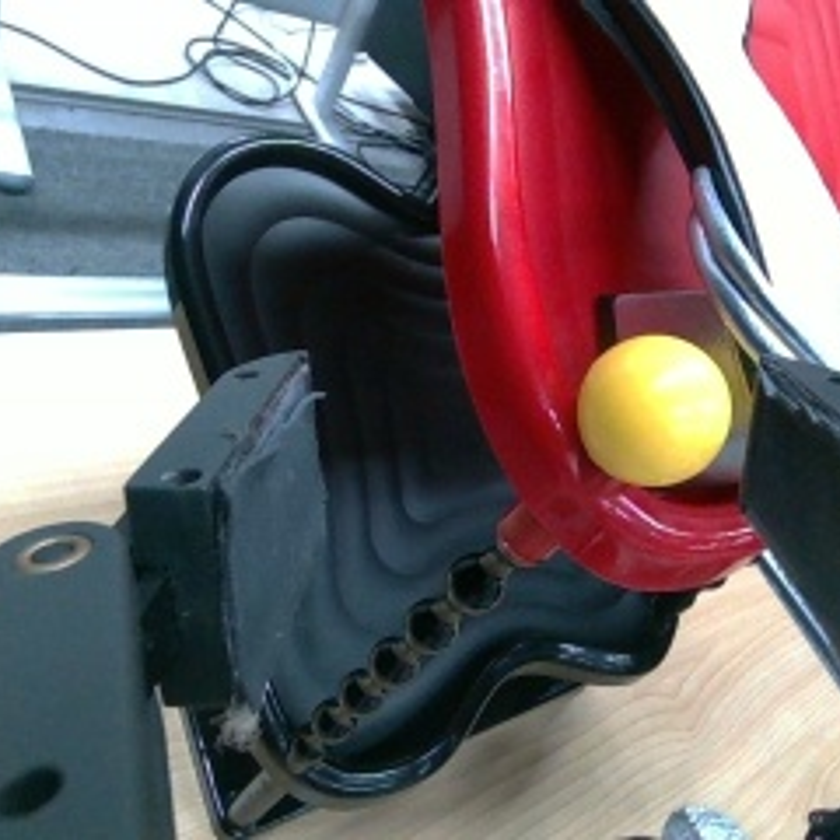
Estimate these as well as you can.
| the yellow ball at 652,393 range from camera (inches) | 5.9 |
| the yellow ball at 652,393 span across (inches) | 1.2 |
